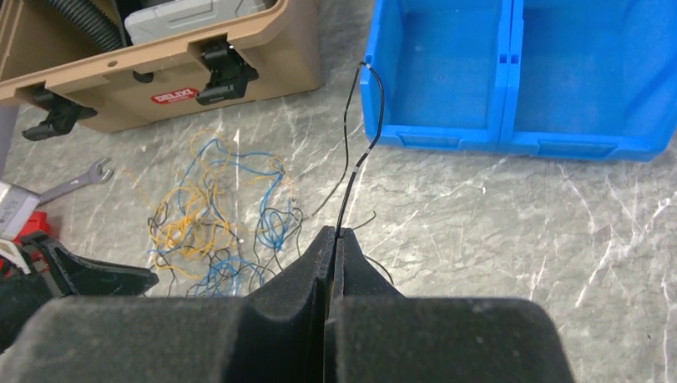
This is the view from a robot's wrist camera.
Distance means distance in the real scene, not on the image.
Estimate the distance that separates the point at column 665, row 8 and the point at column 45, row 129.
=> approx. 71.2 centimetres
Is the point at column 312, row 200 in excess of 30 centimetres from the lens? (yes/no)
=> yes
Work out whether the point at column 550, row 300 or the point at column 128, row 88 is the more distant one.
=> the point at column 128, row 88
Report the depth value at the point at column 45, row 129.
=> approx. 46.5 centimetres
